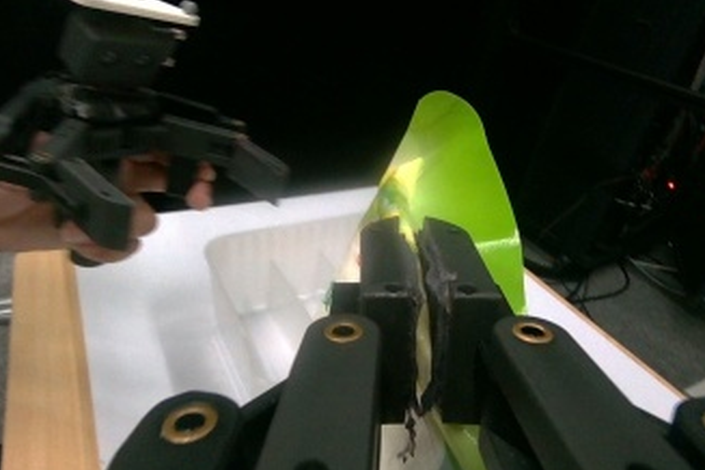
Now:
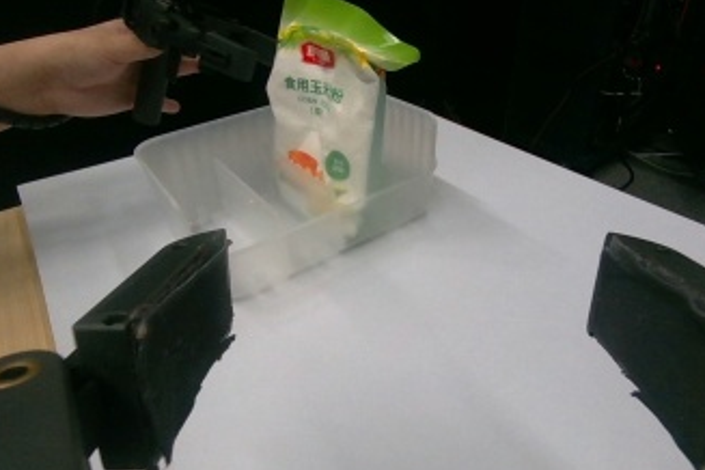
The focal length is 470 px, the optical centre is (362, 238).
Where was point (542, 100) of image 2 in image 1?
[558, 195]
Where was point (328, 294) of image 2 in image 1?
hidden
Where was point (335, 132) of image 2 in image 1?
hidden
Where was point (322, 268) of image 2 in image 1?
hidden
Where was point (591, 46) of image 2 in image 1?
[615, 158]
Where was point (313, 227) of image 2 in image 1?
hidden
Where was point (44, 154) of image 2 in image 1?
hidden
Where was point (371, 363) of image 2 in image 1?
out of view
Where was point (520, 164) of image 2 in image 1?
[545, 307]
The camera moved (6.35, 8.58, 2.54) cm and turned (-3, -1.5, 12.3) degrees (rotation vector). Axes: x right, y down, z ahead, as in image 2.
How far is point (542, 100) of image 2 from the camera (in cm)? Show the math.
Match in image 1: (558, 195)
Lens distortion: small
With the camera's turn undone = (558, 195) rotated by (3, 1.5, -12.3) degrees = (558, 127)
Disparity in y = 127 − 100 = 27 px
Pixels from centre = 127 − 238 = -111 px
Depth = (focal length × move down − pixels from centre × move ahead) ÷ disparity = (470 × 8.58 − (-111) × 2.54) ÷ 27 = (4032.6 − (-281.94)) ÷ 27 = 4314.54 ÷ 27 = 159.8 cm
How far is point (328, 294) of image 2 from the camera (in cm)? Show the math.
Match in image 1: hidden, so can't triangulate
Depth by eye ≈ 36.5 cm
